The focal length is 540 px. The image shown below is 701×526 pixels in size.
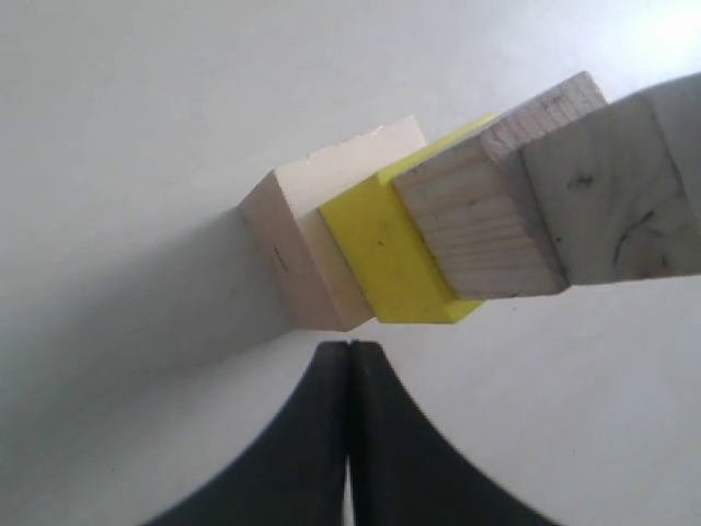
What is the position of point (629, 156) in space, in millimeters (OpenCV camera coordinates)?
(59, -17, 115)

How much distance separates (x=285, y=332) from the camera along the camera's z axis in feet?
1.007

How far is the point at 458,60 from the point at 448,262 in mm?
245

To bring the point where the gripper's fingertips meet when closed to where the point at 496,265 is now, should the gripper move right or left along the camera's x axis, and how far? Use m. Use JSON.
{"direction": "right", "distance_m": 0.042}

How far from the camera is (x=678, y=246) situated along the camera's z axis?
0.117 meters

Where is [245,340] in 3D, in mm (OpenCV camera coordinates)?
(-57, 56, 298)

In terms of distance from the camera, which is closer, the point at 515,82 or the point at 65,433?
the point at 65,433

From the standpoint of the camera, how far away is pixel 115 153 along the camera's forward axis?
28.7 centimetres

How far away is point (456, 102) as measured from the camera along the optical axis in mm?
376

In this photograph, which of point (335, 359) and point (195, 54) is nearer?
point (335, 359)

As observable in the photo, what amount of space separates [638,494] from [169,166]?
1.261 ft

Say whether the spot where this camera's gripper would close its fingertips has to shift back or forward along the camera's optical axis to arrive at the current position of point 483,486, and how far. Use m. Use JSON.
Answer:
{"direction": "back", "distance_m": 0.052}

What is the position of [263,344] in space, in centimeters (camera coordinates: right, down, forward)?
(-4.8, 5.9, 30.1)

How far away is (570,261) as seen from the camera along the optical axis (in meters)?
0.142

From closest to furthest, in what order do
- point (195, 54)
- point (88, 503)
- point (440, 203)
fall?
point (440, 203) → point (88, 503) → point (195, 54)

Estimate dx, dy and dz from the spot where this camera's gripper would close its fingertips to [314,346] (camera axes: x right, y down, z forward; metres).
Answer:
(-0.021, 0.031, 0.193)

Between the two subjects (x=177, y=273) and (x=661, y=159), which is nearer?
(x=661, y=159)

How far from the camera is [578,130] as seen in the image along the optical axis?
12.3 cm

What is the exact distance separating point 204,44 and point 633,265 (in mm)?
267

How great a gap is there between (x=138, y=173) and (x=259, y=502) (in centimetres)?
25.8

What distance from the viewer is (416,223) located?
0.608 feet

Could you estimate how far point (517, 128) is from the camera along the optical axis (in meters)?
0.146

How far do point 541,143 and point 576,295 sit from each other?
288 mm

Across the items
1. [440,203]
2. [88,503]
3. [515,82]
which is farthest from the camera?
[515,82]

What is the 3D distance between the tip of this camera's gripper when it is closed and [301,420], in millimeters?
37

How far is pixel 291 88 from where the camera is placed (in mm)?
331

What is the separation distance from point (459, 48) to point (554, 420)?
0.868 feet
